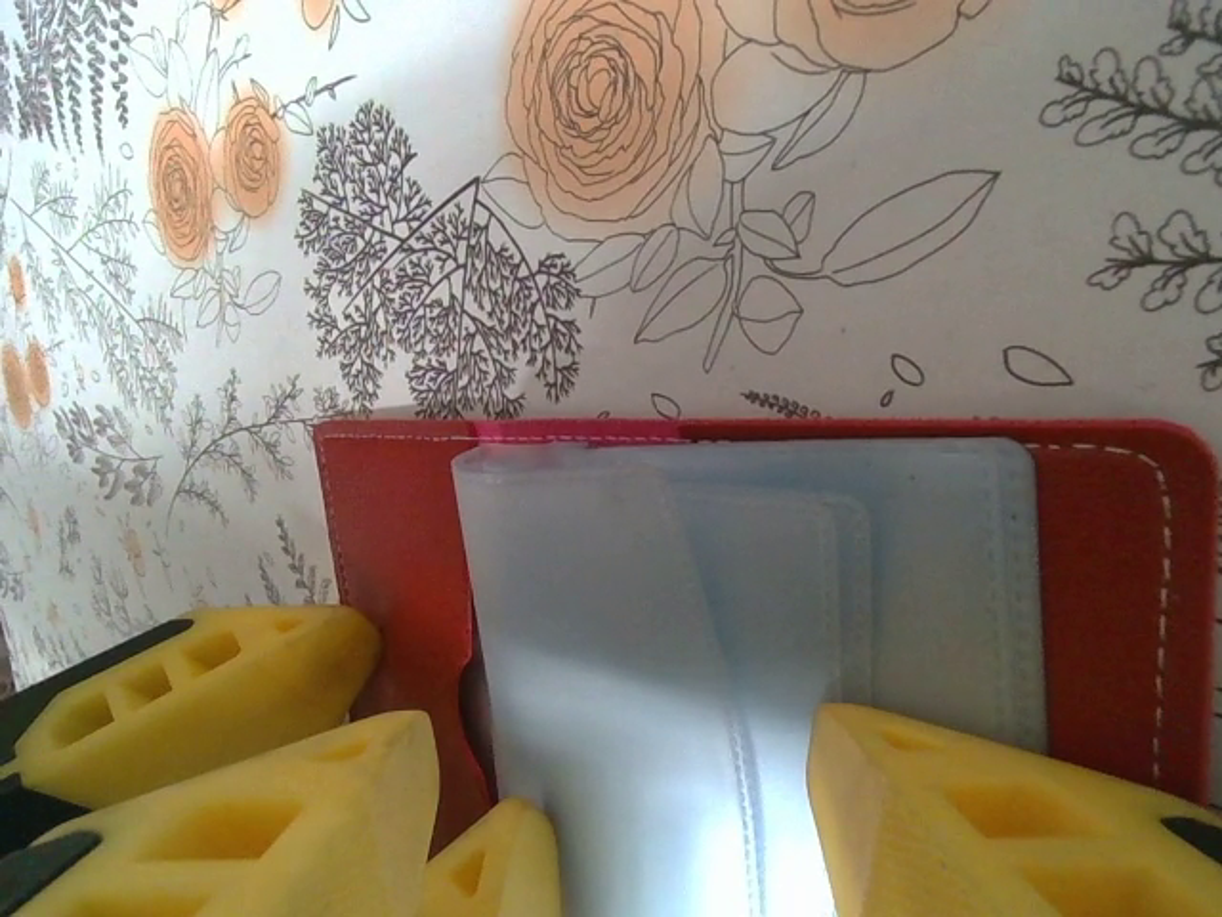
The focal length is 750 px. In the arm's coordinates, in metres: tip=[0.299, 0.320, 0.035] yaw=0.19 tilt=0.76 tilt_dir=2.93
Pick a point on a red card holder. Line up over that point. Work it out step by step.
Red card holder: at (1127, 486)
Spot straight below the gripper: (688, 702)
Offset right in the picture ~ 0.048 m
Offset up in the picture ~ 0.034 m
Picture right, in the arm's axes = (cos(yaw), sin(yaw)) = (cos(0.19), sin(0.19)) = (0.982, 0.189)
Picture up, in the arm's axes = (-sin(yaw), cos(yaw)) = (-0.189, 0.982)
Move = offset right * picture right + offset up * picture up = 0.048 * (0.982, 0.189) + 0.034 * (-0.189, 0.982) = (0.041, 0.042) m
Goal = tip + move = (0.299, 0.320) + (0.041, 0.042) = (0.340, 0.362) m
Length of the move = sqrt(0.041**2 + 0.042**2) = 0.059 m
Already lined up (within 0.02 m)? 0.059 >= 0.02, so no
